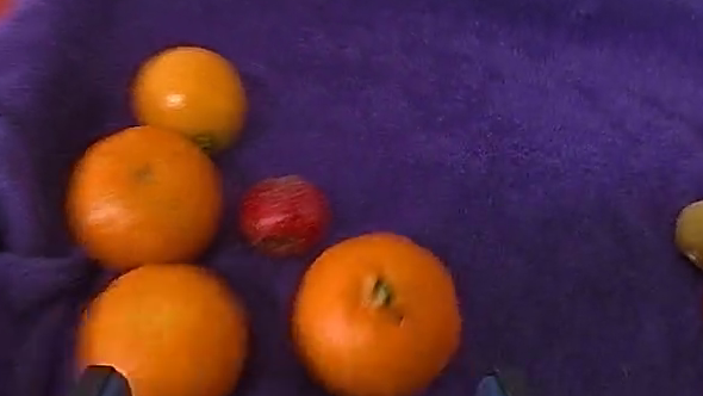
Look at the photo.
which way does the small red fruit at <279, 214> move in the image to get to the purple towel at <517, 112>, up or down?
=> up
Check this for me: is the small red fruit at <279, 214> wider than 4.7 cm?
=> Nope
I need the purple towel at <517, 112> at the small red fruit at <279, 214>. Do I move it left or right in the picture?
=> left
